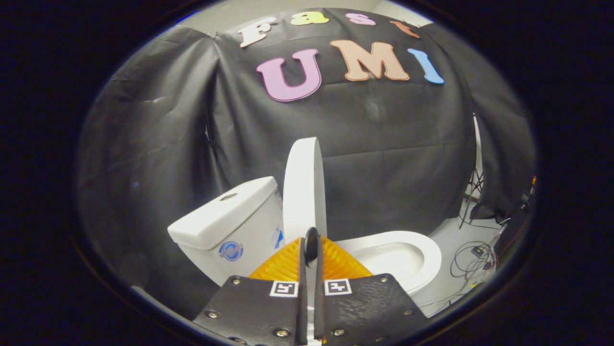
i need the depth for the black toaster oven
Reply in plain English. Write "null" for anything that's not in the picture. null
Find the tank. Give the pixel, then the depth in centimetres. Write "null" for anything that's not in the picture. <226, 219>, 20.7 centimetres
